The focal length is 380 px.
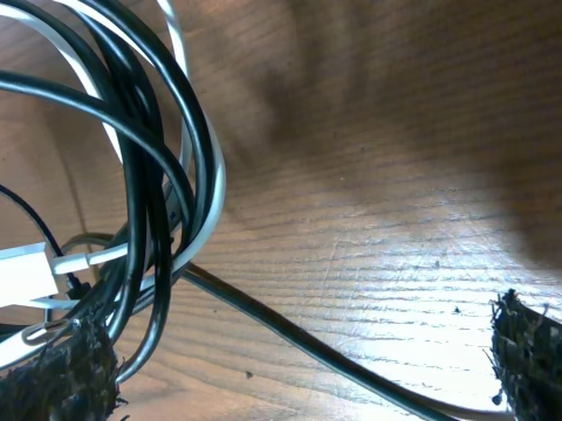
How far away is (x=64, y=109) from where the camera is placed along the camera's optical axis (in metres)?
0.247

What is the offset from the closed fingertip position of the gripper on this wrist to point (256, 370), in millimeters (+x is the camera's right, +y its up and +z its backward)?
(-14, -42, -88)

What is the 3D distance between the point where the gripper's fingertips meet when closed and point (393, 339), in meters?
0.063

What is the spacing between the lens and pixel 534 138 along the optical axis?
10.8 cm

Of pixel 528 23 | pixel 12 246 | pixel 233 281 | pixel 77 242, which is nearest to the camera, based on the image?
pixel 528 23

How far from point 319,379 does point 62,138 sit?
0.722ft

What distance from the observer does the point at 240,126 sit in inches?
6.64

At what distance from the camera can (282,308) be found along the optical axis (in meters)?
0.169

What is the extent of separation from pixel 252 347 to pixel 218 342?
0.073 feet

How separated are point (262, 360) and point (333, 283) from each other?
58mm

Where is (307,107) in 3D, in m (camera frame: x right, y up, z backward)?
(0.011, 0.041, -0.149)

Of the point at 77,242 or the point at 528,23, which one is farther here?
the point at 77,242

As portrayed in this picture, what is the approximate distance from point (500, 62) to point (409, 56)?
28 millimetres

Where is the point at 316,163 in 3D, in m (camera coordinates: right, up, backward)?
(0.014, 0.019, -0.150)

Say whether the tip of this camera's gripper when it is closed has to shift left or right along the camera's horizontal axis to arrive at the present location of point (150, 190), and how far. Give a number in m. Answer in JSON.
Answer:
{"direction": "left", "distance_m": 0.044}

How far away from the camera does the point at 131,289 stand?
125mm

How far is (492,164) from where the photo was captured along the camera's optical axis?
115 mm

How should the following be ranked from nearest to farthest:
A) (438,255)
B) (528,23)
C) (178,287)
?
(528,23) → (438,255) → (178,287)

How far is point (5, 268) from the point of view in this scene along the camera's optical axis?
136 millimetres

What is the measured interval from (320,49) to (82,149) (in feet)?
0.567

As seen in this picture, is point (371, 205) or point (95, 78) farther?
point (371, 205)

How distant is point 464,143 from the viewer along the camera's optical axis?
119 mm

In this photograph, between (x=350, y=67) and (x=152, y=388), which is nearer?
(x=350, y=67)

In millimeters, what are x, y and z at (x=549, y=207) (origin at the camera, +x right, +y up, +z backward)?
(79, 1, -108)

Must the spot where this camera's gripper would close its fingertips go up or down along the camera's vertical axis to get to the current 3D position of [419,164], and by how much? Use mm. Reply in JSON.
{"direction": "up", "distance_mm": 50}

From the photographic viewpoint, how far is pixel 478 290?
12.2 cm
